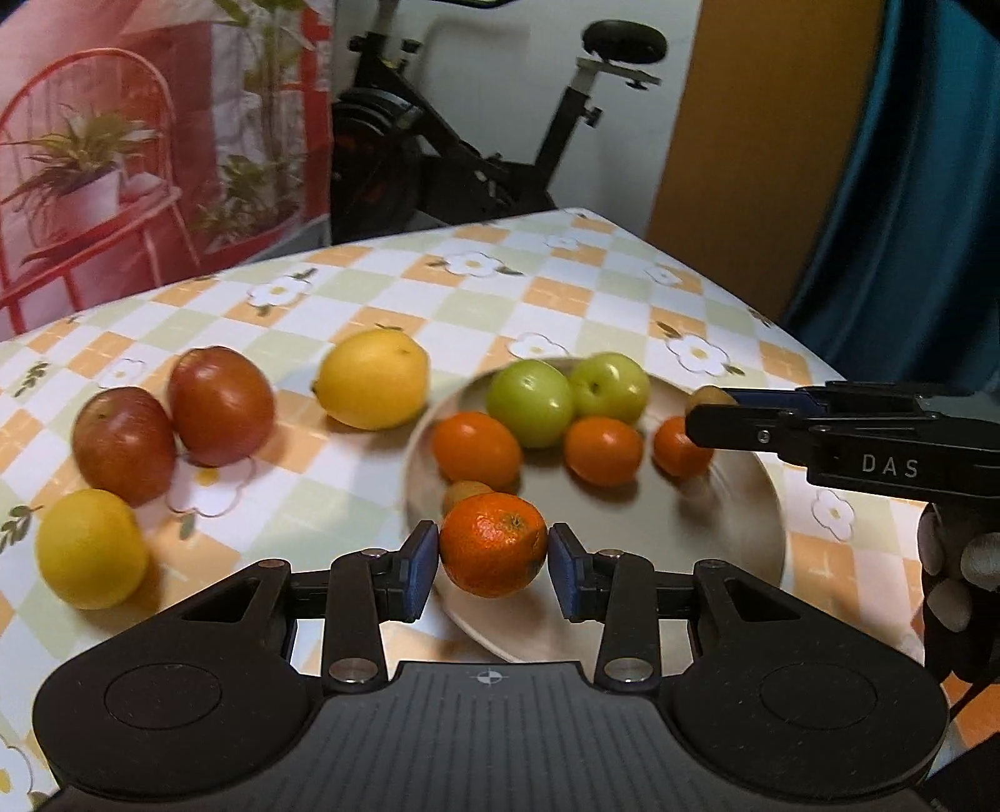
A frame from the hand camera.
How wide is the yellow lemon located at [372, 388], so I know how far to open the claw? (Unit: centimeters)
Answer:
Approximately 6 cm
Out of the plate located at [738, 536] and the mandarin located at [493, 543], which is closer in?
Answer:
The mandarin
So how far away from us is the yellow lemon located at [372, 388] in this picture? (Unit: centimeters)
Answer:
Approximately 23 cm
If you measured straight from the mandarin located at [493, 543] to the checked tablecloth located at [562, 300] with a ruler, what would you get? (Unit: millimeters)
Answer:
Approximately 296 mm
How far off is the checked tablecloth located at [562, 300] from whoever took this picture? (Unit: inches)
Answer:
Approximately 16 in
